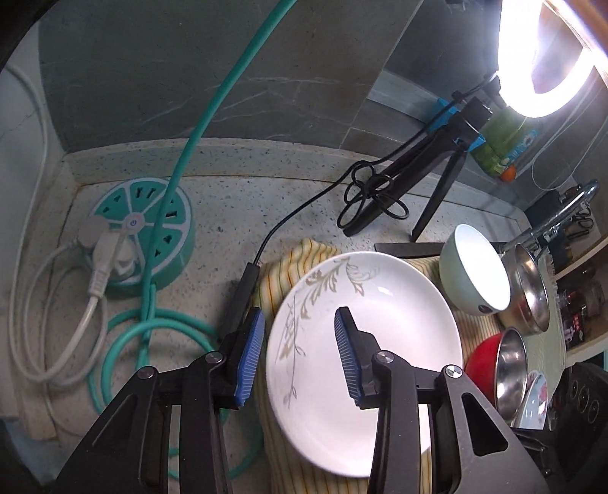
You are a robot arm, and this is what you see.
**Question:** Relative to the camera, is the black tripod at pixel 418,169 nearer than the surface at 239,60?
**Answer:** no

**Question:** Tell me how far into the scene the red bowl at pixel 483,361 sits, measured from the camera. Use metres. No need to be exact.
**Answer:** 0.16 m

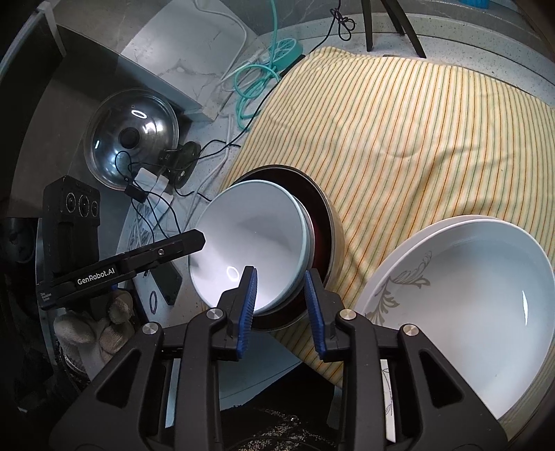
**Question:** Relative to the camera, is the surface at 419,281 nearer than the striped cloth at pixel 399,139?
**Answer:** yes

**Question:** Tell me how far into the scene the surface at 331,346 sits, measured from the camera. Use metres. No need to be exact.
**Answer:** 0.07 m

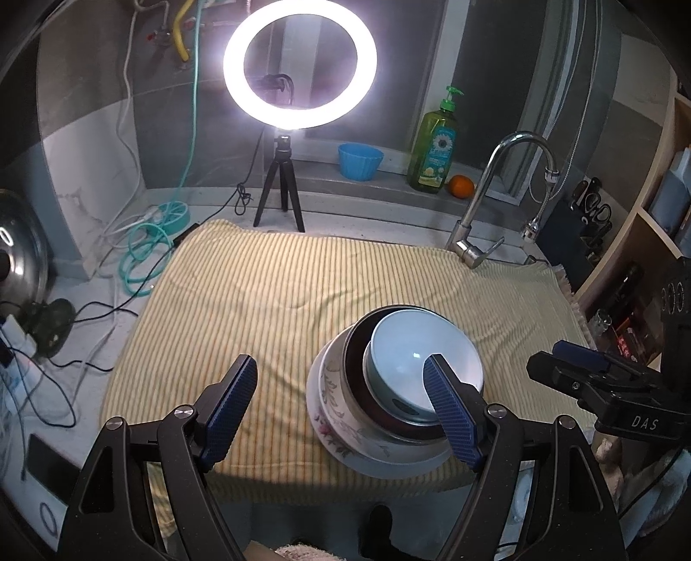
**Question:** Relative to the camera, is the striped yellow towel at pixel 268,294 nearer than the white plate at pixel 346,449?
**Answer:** no

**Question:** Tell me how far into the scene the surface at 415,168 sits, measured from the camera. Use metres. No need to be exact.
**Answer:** 0.60 m

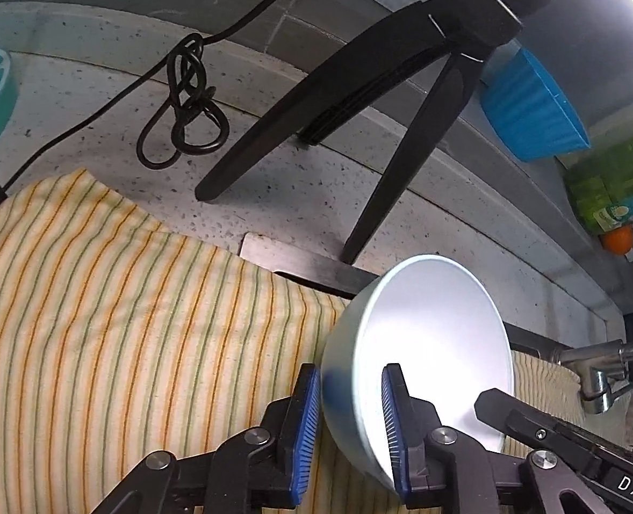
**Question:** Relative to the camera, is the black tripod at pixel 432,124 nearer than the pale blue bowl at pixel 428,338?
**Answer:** yes

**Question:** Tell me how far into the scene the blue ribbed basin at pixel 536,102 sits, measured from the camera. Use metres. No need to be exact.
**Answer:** 0.20 m

